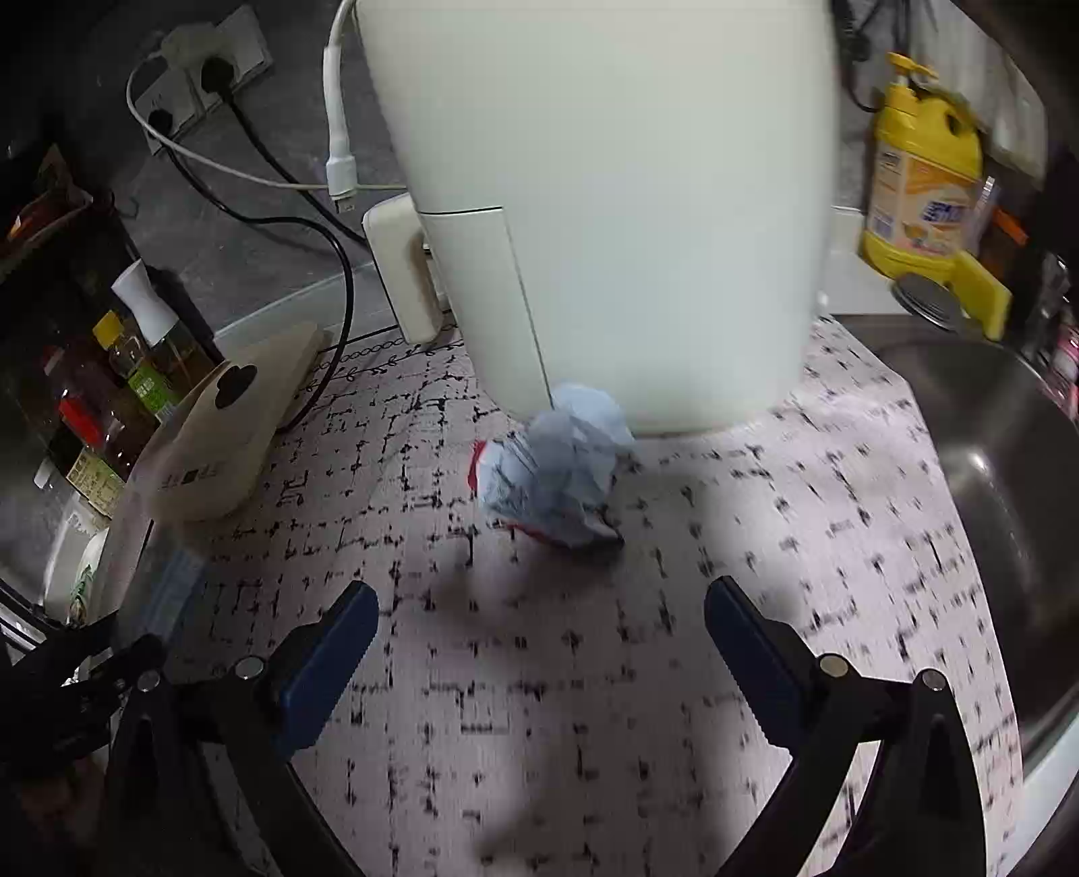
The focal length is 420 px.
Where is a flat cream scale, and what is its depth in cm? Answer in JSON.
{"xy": [223, 446], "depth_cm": 26.7}
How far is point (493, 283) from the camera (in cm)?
15.5
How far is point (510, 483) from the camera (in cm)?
16.4
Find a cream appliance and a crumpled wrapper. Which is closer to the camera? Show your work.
Cream appliance: pixel (607, 203), depth ≈ 11.6 cm
Crumpled wrapper: pixel (557, 473), depth ≈ 16.4 cm
Depths: 11.6 < 16.4
Answer: cream appliance
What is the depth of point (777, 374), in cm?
17.7
